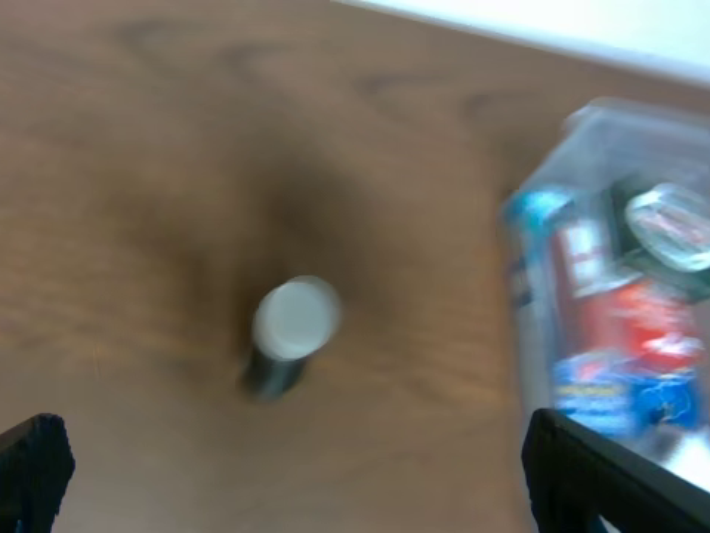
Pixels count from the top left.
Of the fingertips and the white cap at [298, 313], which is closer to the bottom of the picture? The fingertips.
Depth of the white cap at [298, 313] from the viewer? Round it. 8 inches.
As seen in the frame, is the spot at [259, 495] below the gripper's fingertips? Yes.
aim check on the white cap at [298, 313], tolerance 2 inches Yes.
